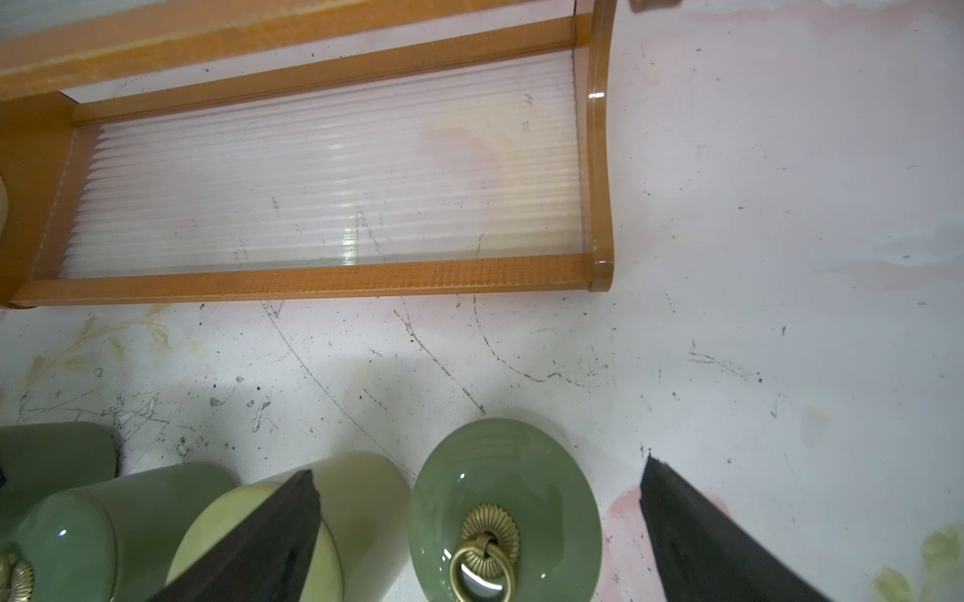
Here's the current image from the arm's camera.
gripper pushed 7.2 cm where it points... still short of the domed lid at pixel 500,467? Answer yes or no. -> No
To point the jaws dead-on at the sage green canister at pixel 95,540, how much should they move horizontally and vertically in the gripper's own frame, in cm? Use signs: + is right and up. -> [-18.3, -8.2]
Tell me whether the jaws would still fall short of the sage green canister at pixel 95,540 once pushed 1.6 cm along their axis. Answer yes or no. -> Yes
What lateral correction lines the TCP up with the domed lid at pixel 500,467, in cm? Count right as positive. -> 0.9
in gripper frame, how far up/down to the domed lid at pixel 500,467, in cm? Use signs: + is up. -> -3.5
